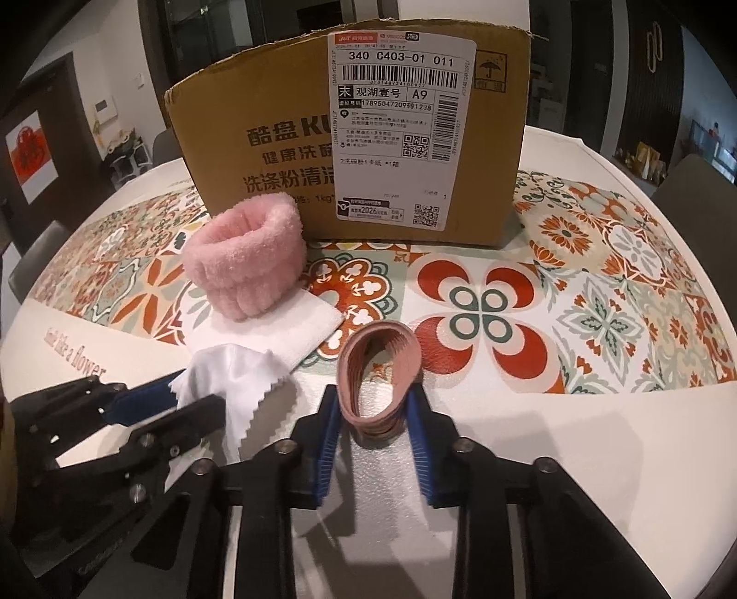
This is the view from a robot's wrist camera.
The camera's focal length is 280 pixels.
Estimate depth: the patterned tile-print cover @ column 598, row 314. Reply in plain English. The distance from the camera to the patterned tile-print cover @ column 598, row 314 is 6 inches.
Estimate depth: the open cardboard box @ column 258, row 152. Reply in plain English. The distance from the camera to the open cardboard box @ column 258, row 152 is 6 inches.
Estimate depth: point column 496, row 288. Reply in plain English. The distance from the camera to point column 496, row 288 is 6 inches.
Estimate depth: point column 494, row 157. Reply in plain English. The distance from the camera to point column 494, row 157 is 5 inches.
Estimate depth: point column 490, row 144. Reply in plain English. The distance from the camera to point column 490, row 144 is 5 inches.
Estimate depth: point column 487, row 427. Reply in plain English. The distance from the camera to point column 487, row 427 is 4 inches.
